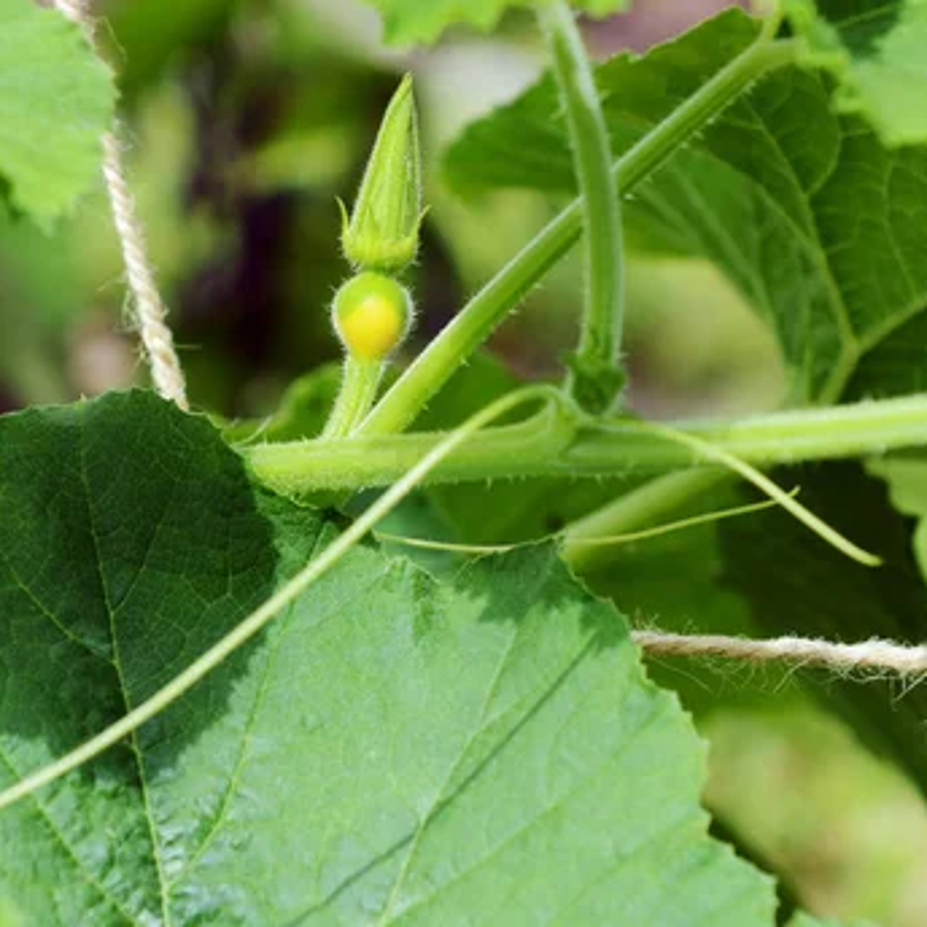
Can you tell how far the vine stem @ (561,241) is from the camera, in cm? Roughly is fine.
53 cm

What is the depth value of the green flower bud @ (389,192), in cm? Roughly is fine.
54 cm

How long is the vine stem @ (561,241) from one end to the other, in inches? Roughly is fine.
4 in

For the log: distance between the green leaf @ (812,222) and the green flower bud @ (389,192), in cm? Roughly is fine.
14 cm

